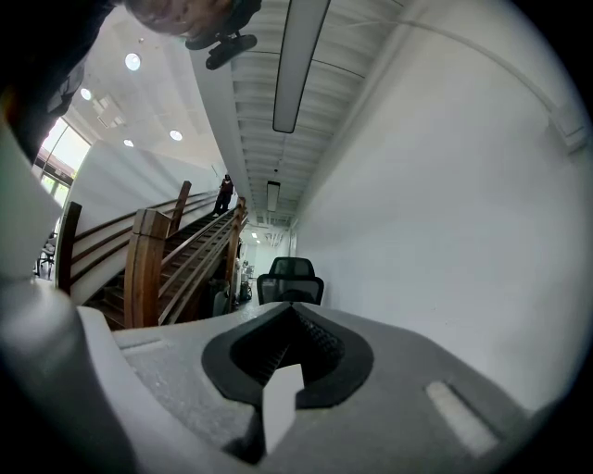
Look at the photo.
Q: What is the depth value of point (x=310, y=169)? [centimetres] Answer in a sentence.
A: The camera sees point (x=310, y=169) at a depth of 206.6 centimetres.
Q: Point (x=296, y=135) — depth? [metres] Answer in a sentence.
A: The z-distance from the camera to point (x=296, y=135) is 1.456 metres.
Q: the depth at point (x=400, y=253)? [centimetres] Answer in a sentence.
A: From the lens, point (x=400, y=253) is about 48.8 centimetres away.
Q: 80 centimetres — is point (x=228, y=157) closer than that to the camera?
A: no
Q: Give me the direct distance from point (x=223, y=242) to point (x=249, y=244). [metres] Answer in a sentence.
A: Measured in 3D, the distance from point (x=223, y=242) to point (x=249, y=244) is 1.682 metres.
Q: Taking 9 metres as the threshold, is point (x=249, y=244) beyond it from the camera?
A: no
